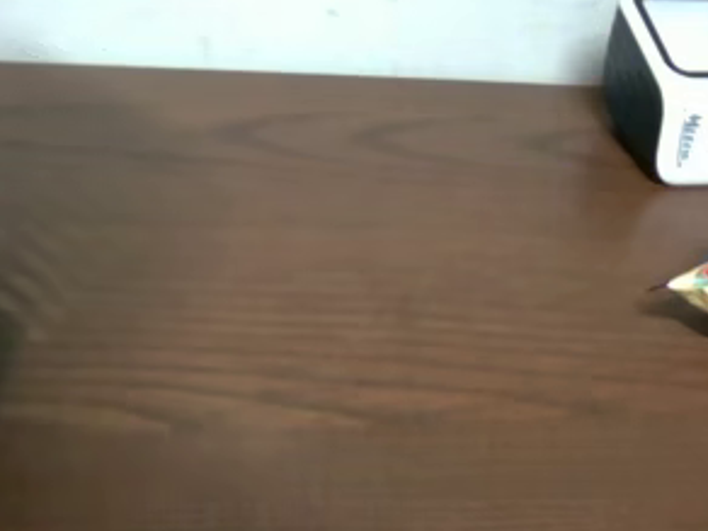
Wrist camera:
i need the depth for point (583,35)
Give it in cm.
57.7 centimeters

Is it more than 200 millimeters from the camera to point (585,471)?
Yes

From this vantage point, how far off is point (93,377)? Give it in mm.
327 millimeters

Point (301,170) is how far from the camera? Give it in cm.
47.1 centimeters

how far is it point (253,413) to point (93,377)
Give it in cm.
6.8 centimeters

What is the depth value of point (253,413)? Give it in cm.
31.3 centimeters

